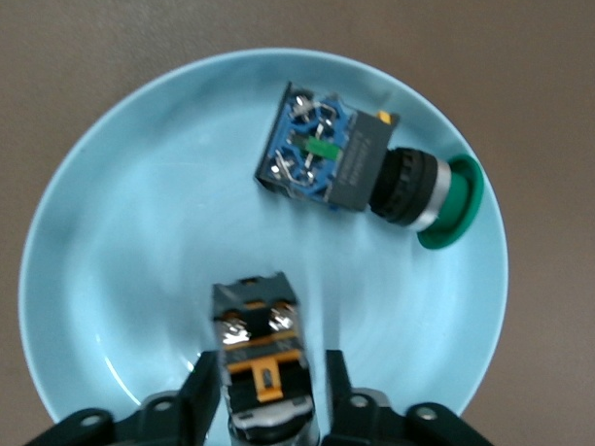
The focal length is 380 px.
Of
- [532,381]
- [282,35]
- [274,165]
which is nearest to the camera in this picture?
[274,165]

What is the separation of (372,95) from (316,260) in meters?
0.069

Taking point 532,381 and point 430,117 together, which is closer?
point 430,117

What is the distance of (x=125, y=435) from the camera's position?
0.354 feet

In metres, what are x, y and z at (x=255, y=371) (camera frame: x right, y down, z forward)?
(-0.013, 0.047, 0.117)

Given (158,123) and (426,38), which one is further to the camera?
(426,38)

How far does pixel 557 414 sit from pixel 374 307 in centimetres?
12.6

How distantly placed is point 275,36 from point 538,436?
0.774 feet

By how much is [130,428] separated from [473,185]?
139 millimetres

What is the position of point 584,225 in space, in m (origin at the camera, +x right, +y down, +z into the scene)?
(0.142, 0.001, 0.185)

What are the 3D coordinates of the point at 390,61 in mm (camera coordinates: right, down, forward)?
(38, -67, 156)

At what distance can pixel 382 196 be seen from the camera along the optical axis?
13.6 centimetres

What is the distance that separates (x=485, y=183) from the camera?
14.8cm

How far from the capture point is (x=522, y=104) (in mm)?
170

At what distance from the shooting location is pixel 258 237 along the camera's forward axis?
15.3 centimetres

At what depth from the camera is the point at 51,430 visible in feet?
0.338

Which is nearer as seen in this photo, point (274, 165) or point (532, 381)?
point (274, 165)

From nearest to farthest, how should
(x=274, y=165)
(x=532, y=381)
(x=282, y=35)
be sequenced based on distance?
(x=274, y=165) < (x=282, y=35) < (x=532, y=381)

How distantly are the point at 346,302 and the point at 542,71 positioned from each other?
136 mm

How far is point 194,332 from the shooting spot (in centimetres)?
15.3

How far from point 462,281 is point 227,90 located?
12.7 centimetres

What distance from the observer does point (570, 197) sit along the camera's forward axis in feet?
0.594

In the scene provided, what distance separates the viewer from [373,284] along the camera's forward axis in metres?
0.165
